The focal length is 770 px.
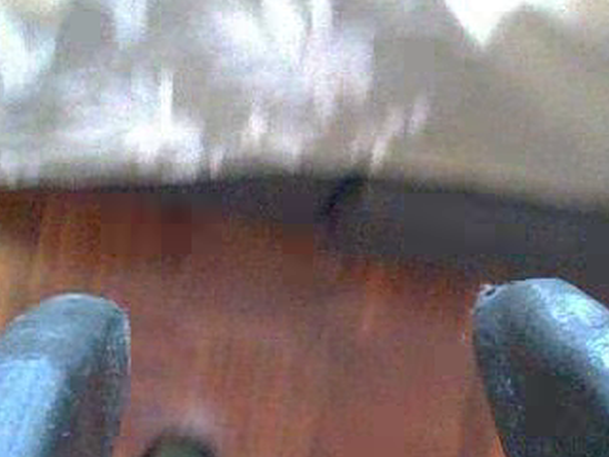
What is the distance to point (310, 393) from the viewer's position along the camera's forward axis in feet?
2.195

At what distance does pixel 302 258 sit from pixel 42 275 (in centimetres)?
23.3

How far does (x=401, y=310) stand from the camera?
67.9 cm

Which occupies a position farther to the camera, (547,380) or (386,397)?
(386,397)

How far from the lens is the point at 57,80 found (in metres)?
0.343

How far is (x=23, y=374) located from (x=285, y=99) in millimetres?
292

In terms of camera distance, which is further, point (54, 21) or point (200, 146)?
point (200, 146)

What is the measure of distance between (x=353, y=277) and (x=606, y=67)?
40.0cm

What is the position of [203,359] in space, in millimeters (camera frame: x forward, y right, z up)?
(667, -92, -118)

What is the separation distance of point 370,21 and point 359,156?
98 mm

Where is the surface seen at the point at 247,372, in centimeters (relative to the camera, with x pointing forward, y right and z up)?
(66.8, -5.3, -13.0)

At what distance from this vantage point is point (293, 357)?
671 millimetres

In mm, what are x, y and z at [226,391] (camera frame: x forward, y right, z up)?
(665, -71, -146)

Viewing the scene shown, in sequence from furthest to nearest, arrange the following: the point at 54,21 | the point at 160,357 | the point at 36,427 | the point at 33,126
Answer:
the point at 160,357
the point at 33,126
the point at 54,21
the point at 36,427

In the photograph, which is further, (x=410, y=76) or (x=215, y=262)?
(x=215, y=262)

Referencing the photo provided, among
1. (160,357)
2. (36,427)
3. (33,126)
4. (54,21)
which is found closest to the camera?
(36,427)

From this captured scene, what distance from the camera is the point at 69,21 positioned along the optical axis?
12.23 inches

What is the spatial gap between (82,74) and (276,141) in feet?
0.321

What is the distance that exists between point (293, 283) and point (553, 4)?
1.406 feet

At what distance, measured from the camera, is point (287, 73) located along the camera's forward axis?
334 mm

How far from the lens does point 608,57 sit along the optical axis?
0.981 ft

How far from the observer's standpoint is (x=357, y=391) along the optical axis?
0.671 meters

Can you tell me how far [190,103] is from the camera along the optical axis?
35.9 centimetres
